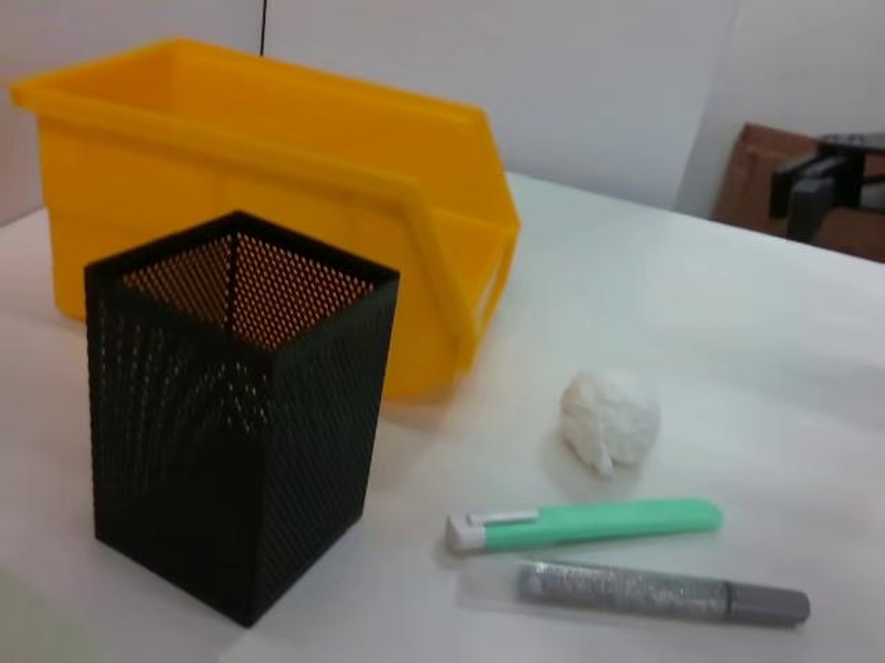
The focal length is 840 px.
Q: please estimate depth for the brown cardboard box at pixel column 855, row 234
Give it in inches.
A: Somewhere near 95.4 in.
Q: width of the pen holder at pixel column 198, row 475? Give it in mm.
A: My estimate is 96 mm.
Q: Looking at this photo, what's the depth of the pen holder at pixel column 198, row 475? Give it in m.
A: 0.263 m, roughly.
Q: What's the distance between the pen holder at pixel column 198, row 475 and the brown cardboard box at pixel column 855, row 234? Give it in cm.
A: Straight line: 253.1 cm.
